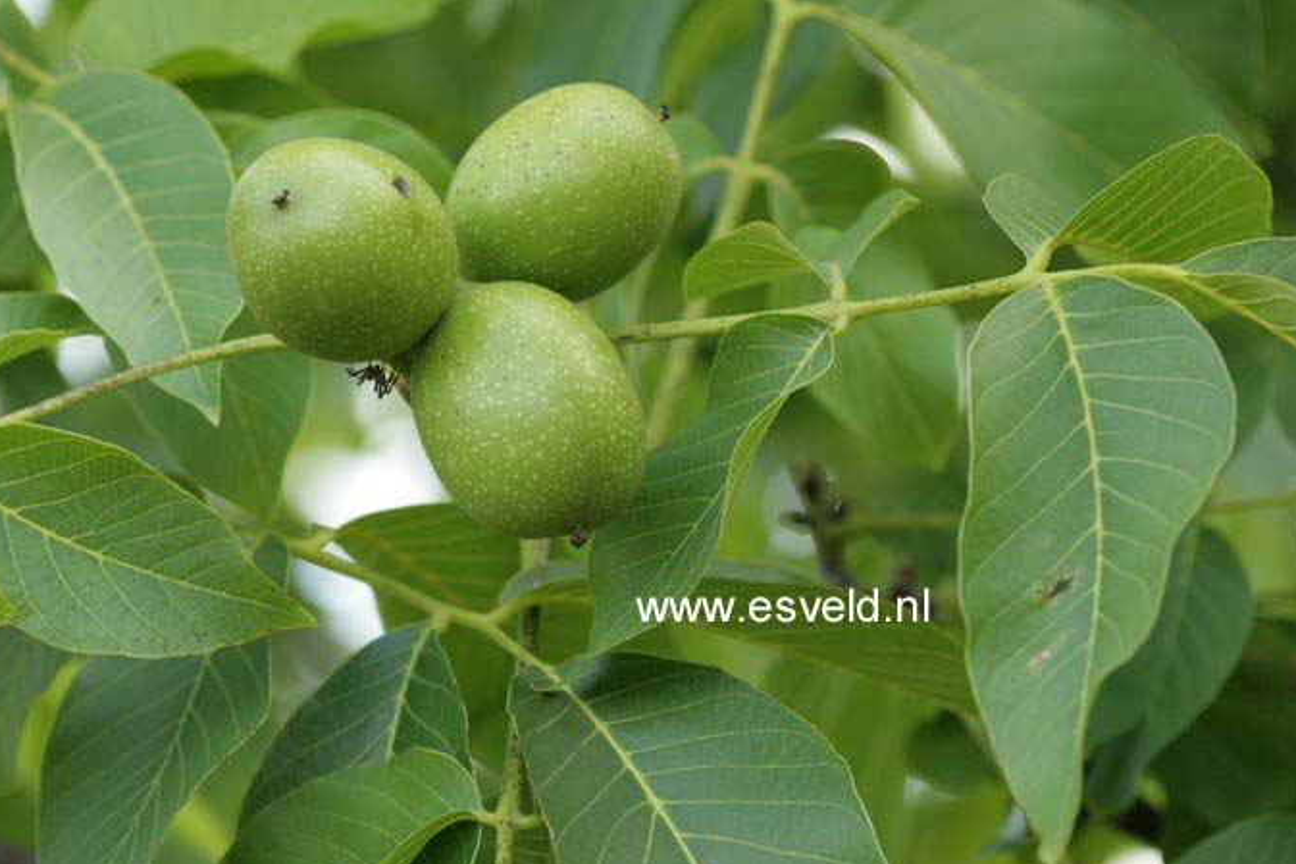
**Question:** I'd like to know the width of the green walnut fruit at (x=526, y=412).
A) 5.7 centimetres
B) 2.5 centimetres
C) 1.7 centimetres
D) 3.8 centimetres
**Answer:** D

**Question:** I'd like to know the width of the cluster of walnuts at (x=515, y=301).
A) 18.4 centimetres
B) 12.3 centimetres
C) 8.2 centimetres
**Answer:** C

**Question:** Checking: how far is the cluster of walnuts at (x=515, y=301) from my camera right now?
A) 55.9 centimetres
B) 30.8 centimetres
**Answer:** A

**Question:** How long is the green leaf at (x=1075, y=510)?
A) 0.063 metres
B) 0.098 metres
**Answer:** B

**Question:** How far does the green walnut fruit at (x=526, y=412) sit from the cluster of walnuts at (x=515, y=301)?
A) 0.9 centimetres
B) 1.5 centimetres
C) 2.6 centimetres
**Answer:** C

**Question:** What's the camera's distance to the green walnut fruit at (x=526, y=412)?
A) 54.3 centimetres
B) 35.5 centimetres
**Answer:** A

